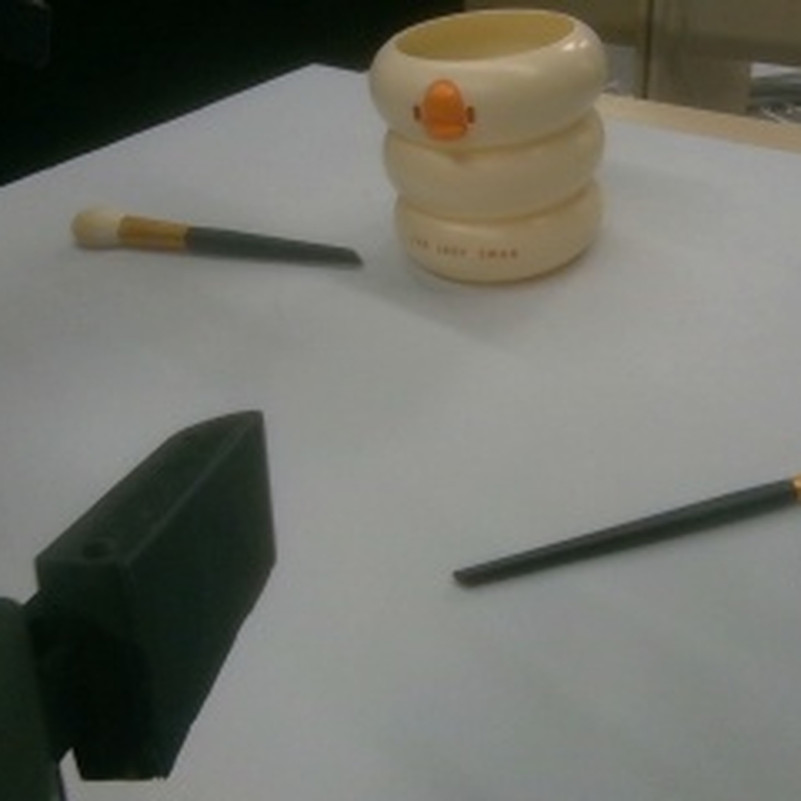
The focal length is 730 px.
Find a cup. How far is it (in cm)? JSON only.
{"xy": [485, 75], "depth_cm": 27.9}
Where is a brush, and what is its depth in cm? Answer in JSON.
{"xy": [101, 225], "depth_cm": 40.2}
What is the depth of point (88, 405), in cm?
29.7
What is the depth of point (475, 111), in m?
0.280
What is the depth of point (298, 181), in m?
0.452
